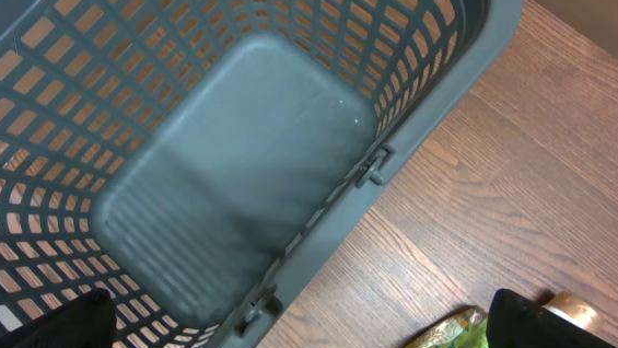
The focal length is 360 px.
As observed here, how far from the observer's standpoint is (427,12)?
305 mm

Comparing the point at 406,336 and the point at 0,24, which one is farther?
the point at 406,336

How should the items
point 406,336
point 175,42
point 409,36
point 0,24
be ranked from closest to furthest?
point 0,24
point 409,36
point 175,42
point 406,336

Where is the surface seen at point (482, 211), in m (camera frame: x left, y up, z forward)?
(-0.224, -0.049, 0.465)

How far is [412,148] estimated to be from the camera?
7.83 inches

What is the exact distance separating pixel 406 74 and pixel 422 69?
81 millimetres

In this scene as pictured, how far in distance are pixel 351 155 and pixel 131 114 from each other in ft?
0.899

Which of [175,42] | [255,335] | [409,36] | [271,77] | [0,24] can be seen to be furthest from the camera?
[271,77]

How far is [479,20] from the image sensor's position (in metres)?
0.221

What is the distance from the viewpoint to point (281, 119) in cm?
47.6

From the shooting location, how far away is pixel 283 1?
412 mm

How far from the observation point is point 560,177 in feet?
1.544

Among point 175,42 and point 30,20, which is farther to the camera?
point 175,42

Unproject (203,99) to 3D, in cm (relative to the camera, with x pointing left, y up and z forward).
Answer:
(14.3, 10.2, 48.0)

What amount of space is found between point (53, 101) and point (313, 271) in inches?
11.73

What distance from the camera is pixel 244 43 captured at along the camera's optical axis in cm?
48.6

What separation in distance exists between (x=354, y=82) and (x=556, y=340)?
0.415 meters

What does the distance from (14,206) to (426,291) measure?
468 millimetres

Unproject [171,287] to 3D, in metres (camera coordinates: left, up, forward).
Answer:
(0.174, -0.143, 0.436)

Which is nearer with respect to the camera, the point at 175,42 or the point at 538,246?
the point at 175,42

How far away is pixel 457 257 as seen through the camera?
0.453 meters

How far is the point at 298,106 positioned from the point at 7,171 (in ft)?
1.068

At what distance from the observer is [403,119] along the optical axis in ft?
0.680
